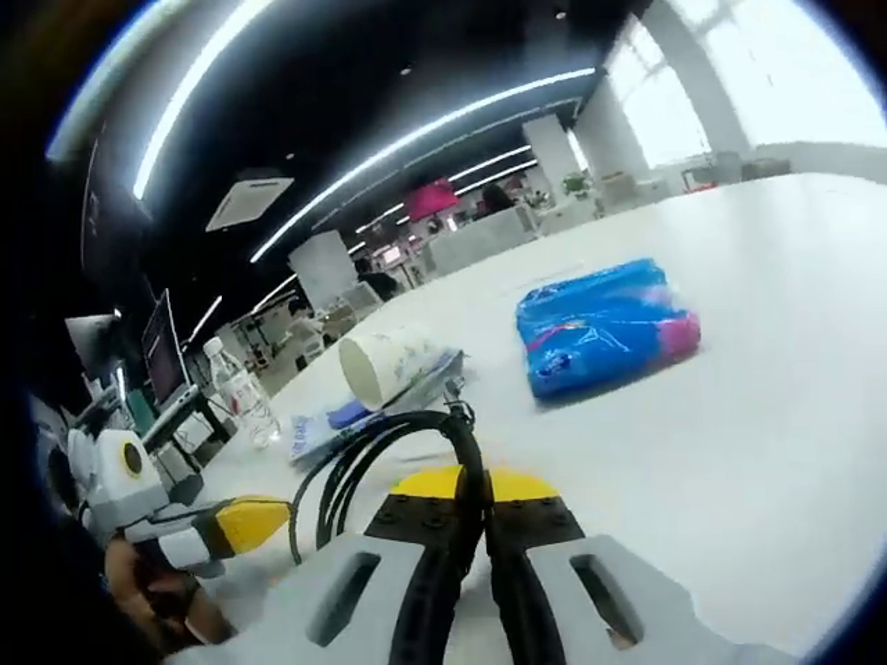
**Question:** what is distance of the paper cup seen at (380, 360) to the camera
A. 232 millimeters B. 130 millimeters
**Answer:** A.

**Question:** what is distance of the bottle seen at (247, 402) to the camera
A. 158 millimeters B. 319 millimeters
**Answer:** B.

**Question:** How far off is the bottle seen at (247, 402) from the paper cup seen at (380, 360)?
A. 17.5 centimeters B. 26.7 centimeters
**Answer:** B.

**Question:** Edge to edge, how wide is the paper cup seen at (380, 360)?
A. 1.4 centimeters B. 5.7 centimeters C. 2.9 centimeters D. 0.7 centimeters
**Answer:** B.

